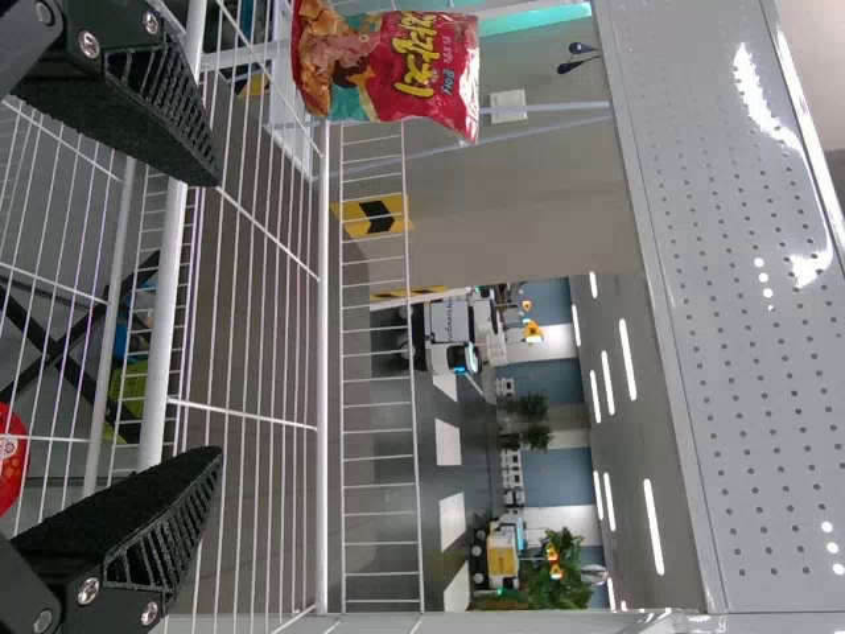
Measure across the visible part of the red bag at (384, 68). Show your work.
True size ≈ 20.5 cm
Opposite edges: (293, 60), (477, 78)
Apparent size = √((477 - 293)² + (78 - 60)²) = 185 px
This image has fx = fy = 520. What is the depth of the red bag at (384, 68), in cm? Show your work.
Depth = focal length × true size / apparent size = 520 × 20.5 / 185 = 57.6 cm
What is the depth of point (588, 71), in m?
1.740
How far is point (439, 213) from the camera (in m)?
1.708
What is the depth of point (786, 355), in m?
0.473
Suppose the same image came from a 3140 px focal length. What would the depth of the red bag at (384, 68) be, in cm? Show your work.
Depth = focal length × true size / apparent size = 3140 × 20.5 / 185 = 347.9 cm
